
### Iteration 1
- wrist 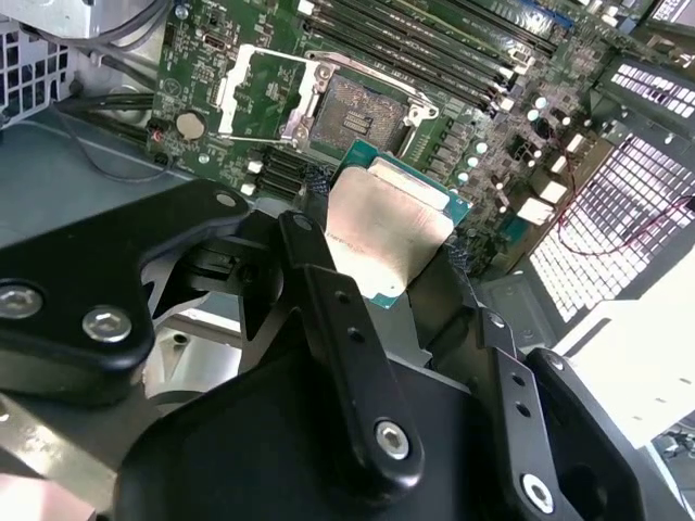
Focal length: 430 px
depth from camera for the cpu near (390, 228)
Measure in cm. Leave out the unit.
14.6
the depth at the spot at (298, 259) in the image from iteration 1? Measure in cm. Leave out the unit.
9.4

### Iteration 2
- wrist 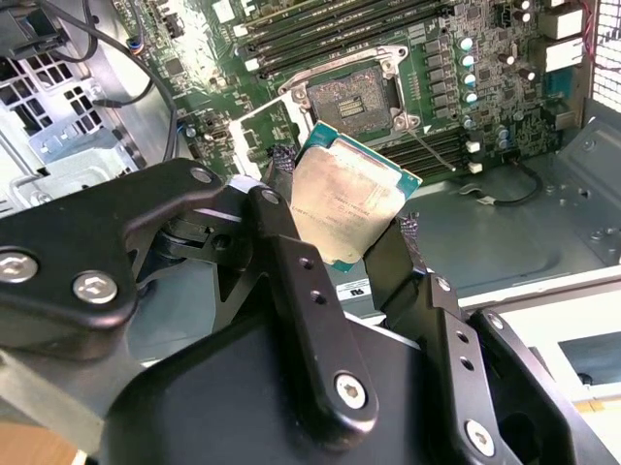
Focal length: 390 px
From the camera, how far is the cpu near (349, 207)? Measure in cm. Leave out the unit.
14.2
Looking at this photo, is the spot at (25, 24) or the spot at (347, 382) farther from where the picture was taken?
spot at (25, 24)
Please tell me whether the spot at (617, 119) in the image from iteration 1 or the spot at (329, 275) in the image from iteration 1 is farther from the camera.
spot at (617, 119) in the image from iteration 1
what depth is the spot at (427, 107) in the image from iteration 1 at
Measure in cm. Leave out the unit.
30.9

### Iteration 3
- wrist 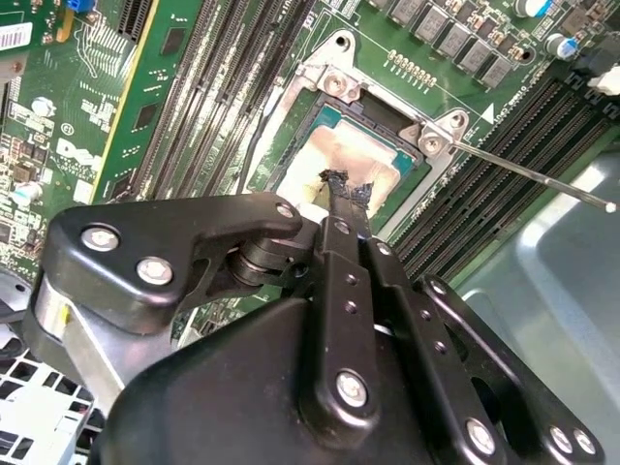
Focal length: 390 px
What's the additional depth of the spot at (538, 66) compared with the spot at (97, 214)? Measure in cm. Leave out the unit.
7.0
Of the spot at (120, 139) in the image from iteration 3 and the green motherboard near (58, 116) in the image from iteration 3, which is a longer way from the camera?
green motherboard near (58, 116) in the image from iteration 3
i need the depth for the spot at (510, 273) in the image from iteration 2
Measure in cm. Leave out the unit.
24.1
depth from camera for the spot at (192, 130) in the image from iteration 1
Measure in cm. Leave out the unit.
31.9
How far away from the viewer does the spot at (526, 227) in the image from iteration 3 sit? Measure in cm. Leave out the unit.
18.2
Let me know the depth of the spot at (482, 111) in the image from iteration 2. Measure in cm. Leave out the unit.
31.0
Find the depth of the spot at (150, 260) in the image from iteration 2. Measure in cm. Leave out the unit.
9.8
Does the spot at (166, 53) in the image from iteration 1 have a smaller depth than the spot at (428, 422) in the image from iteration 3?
no
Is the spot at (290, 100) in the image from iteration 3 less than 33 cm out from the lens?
yes
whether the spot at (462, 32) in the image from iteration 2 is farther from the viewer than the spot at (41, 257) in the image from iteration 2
yes
